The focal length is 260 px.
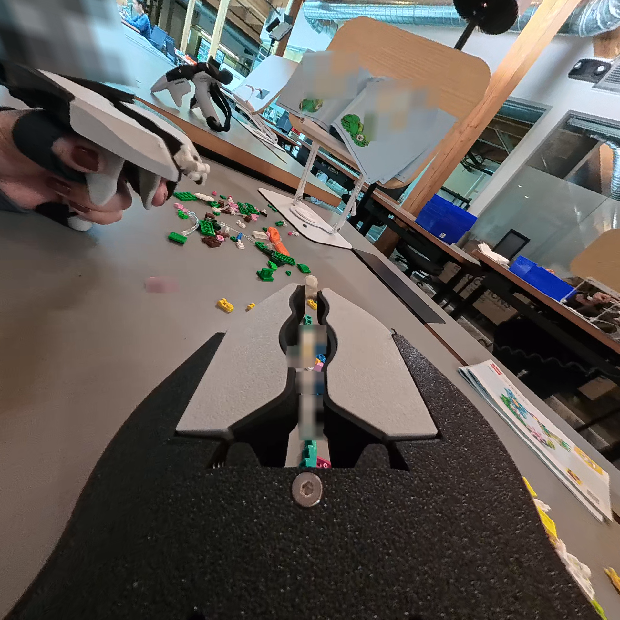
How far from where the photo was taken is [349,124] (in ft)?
1.514

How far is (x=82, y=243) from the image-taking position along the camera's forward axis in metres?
0.213

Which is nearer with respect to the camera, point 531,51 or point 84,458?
point 84,458

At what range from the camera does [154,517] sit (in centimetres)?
4.5

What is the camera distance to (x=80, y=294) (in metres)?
0.176

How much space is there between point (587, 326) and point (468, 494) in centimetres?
165.8

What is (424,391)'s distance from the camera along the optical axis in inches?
2.89

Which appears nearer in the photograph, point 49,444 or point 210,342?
point 210,342

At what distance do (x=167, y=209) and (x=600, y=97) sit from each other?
4.426 metres

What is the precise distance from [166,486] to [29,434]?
11.2 centimetres

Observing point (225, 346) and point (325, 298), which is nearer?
point (225, 346)

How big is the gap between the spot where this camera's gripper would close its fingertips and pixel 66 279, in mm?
173

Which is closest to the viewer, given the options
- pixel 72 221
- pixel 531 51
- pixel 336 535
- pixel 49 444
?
pixel 336 535

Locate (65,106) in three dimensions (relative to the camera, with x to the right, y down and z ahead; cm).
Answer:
(-12.3, -10.2, 13.0)

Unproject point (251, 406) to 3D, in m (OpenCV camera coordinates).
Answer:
(-0.016, 0.025, 0.069)

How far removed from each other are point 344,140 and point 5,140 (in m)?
0.437

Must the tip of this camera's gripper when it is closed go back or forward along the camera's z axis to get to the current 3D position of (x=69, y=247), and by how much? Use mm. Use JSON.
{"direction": "forward", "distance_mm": 60}

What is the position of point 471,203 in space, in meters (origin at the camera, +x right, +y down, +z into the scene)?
(2.147, -1.418, 3.456)

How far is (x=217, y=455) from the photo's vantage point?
0.194ft

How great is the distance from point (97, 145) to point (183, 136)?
0.164 ft

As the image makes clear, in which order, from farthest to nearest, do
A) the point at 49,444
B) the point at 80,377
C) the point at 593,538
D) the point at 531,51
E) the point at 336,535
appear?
the point at 531,51
the point at 593,538
the point at 80,377
the point at 49,444
the point at 336,535

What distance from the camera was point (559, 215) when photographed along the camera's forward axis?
9.707 feet

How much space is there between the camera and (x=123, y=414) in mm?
136

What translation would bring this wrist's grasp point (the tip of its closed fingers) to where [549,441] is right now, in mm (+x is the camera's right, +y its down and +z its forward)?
(319, 186, 205)

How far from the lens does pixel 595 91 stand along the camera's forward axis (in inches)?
105.94

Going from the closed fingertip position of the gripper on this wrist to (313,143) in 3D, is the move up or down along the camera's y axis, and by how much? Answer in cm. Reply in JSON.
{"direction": "up", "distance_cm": 35.4}

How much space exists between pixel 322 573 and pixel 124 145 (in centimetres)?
18.5
